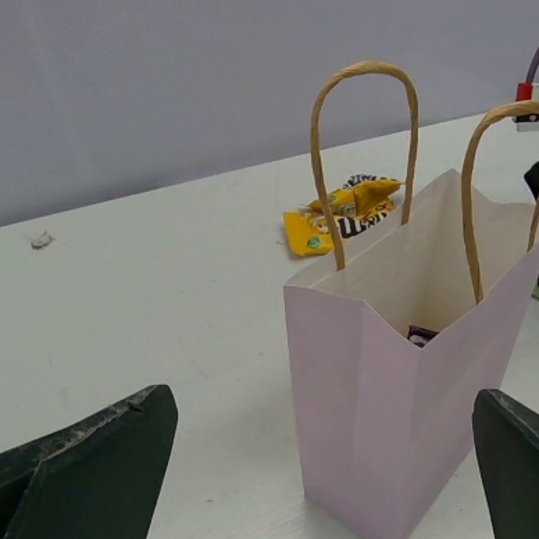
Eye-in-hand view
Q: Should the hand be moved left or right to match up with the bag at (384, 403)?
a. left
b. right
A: b
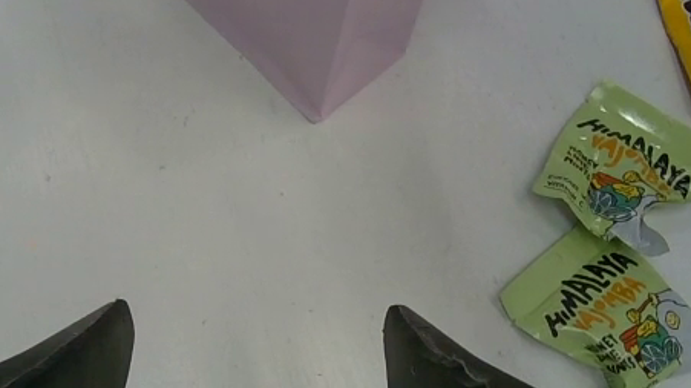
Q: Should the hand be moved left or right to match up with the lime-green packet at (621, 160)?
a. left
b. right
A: b
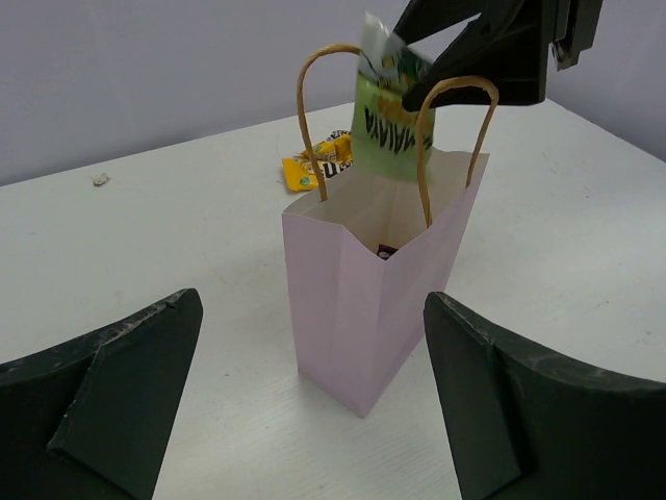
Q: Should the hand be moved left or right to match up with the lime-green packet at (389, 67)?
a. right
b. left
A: a
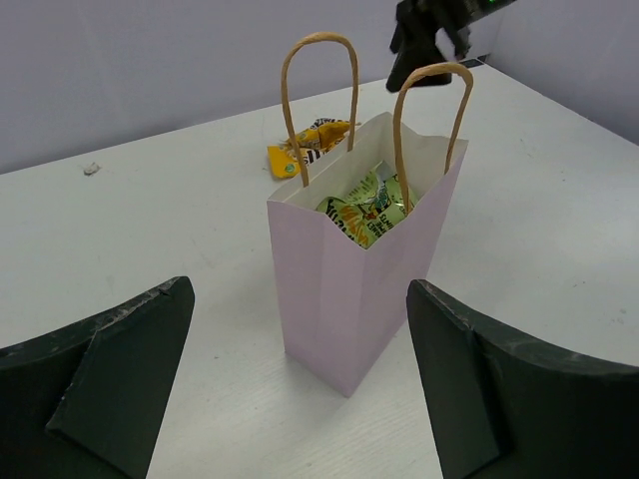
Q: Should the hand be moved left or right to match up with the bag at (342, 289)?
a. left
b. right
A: b
